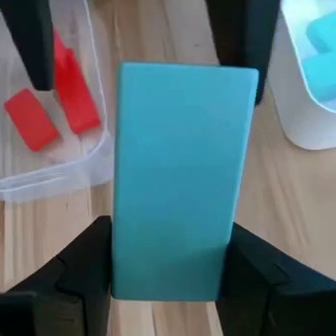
Operator: Please determine whether the white tray located at 299,113 is closer to the camera than point 116,198. (yes/no)
Robot: No.
Operator: Quick one: depth of point 194,48? Spell it out.
Robot: Thirty-four centimetres.
Operator: how far apart point 51,126 and the white tray located at 299,113
Spell it out.
Robot: Twenty-two centimetres.
Operator: what depth is point 140,250 at
Spell it out.
Robot: Eight centimetres.
Operator: From this vantage point, how far off is point 196,311? Spell it out.
Robot: Twenty-six centimetres.
Operator: Point 222,148 is how far from the camera? Spell it out.
Robot: Eight centimetres.
Operator: For point 86,175 and point 51,126, whose distance to the camera is larger?
Robot: Point 51,126.
